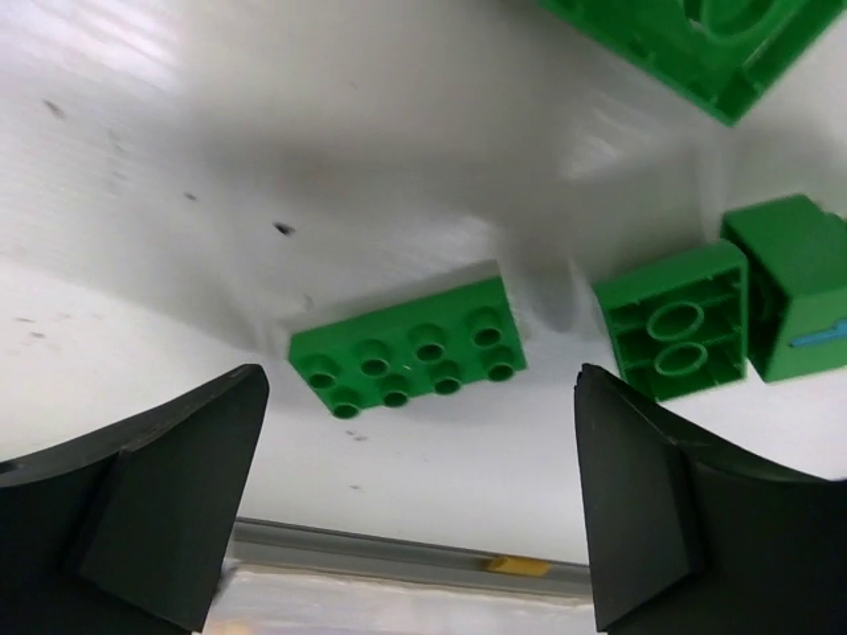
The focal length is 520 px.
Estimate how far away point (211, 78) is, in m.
0.098
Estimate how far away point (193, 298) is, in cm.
13.8
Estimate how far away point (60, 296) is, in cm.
13.5
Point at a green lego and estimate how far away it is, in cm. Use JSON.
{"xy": [792, 241], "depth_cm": 11.6}
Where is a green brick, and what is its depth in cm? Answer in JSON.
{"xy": [440, 343], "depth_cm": 13.8}
